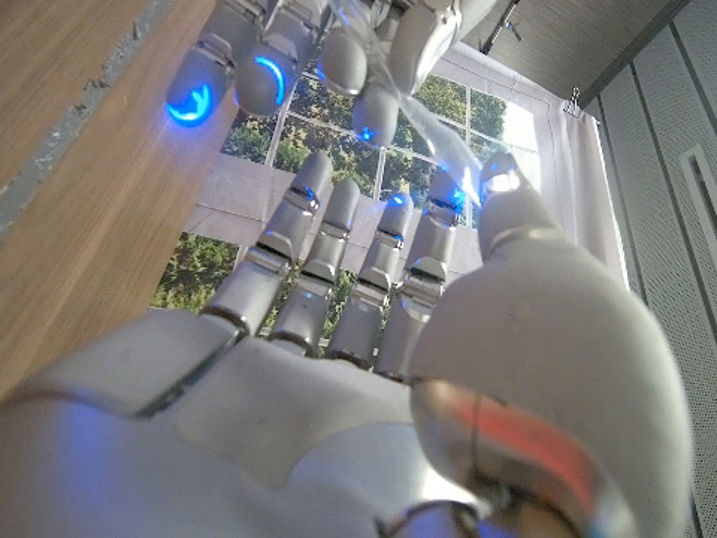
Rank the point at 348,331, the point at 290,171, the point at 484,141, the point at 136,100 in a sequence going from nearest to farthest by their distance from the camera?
the point at 348,331
the point at 136,100
the point at 290,171
the point at 484,141

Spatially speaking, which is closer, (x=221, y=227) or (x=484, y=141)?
(x=221, y=227)

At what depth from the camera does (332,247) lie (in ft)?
0.47

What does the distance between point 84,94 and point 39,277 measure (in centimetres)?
12.4

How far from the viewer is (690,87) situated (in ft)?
4.22

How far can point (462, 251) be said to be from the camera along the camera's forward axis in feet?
2.07

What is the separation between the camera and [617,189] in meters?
1.52

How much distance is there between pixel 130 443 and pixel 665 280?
170.8 centimetres

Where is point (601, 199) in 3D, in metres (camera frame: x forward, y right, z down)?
(0.768, 0.599, -0.158)

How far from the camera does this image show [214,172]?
0.58m

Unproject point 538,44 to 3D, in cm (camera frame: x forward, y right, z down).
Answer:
(171.6, 96.1, -110.0)

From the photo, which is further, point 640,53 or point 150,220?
point 640,53

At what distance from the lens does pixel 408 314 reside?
12.0 cm

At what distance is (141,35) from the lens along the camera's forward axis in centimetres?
30.8

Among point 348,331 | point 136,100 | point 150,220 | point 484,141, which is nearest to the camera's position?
point 348,331

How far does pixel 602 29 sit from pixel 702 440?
68.66 inches

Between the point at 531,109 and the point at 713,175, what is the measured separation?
908mm

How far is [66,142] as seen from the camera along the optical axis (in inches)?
10.11

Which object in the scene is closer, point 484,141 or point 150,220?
point 150,220

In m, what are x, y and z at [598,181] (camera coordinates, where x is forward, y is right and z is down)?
(0.790, 0.607, -0.204)

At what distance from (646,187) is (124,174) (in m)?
1.85

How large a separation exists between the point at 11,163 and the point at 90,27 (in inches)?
4.01

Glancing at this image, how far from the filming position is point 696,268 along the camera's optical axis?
110.9 cm
